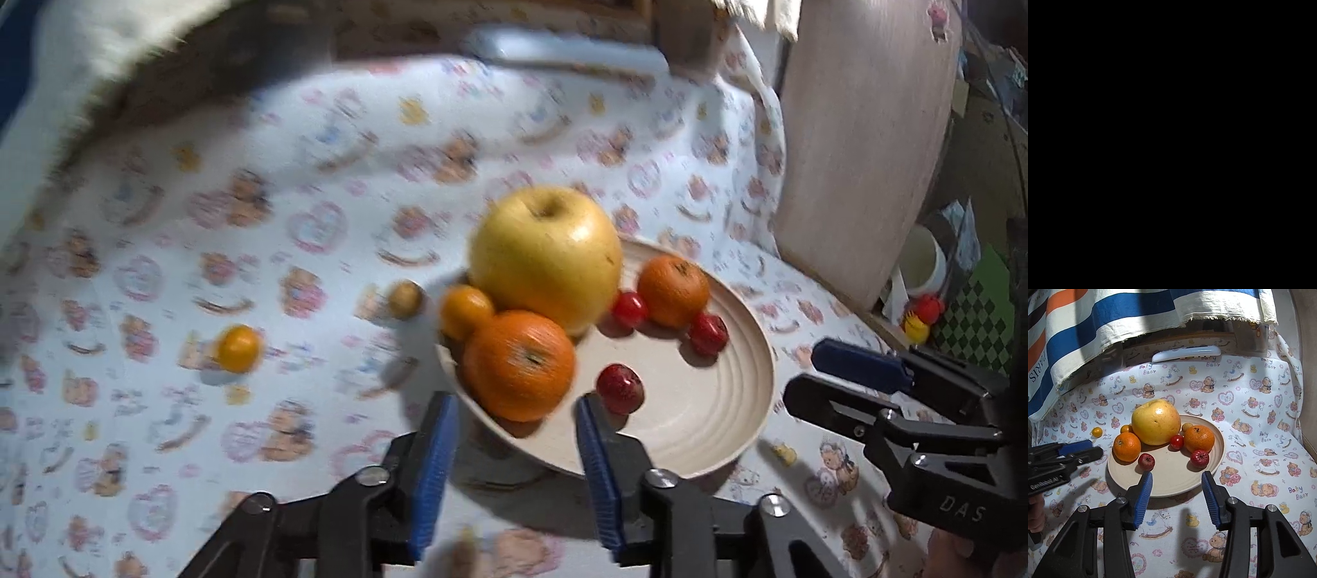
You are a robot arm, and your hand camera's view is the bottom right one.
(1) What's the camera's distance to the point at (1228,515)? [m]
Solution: 0.059
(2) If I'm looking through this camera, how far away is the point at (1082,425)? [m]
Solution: 0.376
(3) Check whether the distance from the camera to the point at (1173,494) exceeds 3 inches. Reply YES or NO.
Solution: YES.
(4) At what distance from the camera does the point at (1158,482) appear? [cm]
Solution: 18.6
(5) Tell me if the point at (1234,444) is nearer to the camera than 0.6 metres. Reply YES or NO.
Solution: YES.
